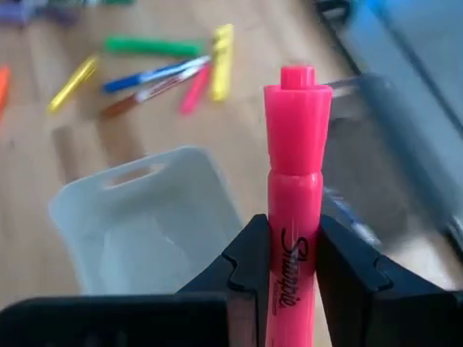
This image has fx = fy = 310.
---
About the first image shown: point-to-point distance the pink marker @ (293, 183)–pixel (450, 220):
41.7 centimetres
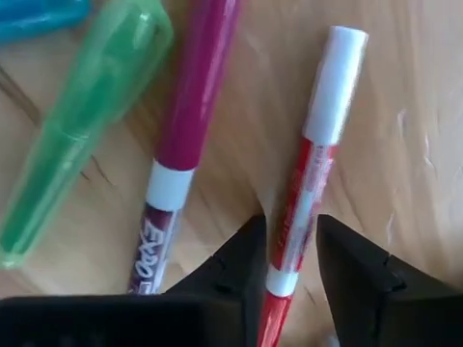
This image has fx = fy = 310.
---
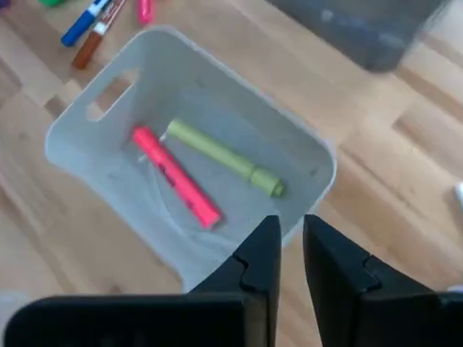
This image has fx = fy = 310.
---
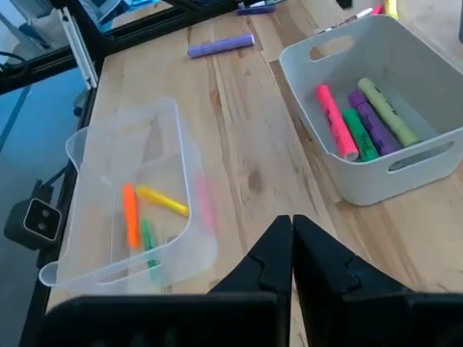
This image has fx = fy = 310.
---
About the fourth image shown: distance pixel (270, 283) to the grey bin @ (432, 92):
33.4 centimetres
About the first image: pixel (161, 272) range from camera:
32.0 centimetres
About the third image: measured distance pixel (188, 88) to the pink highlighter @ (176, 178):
9.5 centimetres
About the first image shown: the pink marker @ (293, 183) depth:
8.9 centimetres
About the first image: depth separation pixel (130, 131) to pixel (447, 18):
131.0 centimetres
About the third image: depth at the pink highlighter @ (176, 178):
29.2 centimetres
